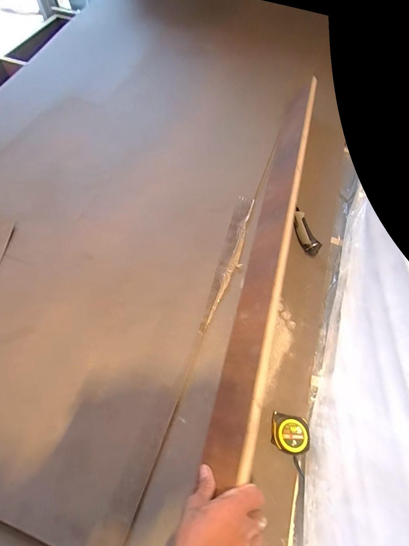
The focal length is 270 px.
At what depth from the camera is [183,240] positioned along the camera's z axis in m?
0.686

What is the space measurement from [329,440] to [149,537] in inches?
13.26

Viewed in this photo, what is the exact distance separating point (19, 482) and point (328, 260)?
2.500ft

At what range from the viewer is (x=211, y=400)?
0.531 m

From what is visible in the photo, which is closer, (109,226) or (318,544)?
(318,544)

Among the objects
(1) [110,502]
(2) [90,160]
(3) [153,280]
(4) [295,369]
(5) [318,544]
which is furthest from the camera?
(2) [90,160]

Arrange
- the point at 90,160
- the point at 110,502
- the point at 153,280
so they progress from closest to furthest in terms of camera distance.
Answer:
the point at 110,502
the point at 153,280
the point at 90,160

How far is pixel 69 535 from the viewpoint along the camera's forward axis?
0.419 metres

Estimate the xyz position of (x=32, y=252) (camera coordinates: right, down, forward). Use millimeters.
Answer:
(-420, -50, 646)

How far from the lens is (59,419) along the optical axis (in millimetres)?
491

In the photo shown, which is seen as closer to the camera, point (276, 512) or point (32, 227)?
point (276, 512)

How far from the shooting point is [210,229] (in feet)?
2.282

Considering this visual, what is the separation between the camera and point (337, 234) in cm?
69.2

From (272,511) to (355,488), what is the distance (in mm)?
154

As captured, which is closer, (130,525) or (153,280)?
(130,525)

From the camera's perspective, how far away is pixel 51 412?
19.49 inches

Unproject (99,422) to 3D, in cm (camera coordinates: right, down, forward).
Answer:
(-19.5, 27.9, 49.5)

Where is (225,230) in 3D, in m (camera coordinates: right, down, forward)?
(0.055, -0.110, 0.690)

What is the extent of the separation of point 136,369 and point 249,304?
0.884 feet

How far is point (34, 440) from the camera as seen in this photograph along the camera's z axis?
1.549 ft

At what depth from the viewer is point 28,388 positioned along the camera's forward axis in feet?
1.669

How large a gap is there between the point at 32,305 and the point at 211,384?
0.425 metres

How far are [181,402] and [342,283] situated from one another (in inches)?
17.11
